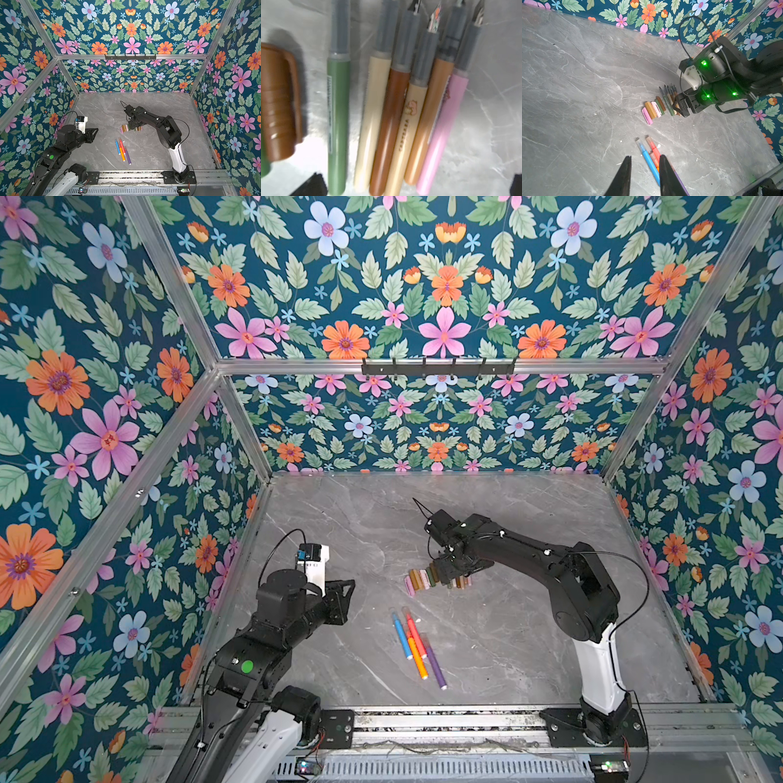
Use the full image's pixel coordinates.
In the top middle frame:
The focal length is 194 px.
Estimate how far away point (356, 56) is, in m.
0.111
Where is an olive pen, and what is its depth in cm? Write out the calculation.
Pixel: (338, 116)
Edge pixels: (327, 80), (350, 80)
Span in pixels = 350 - 327 = 23 px
Physical span: about 1.2 cm
Depth = focal length * physical span / span in pixels = 194 * 1.2 / 23 = 10.1 cm
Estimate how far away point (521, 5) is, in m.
0.126
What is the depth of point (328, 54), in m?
0.102
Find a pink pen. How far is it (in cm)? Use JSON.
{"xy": [442, 127], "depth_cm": 12.0}
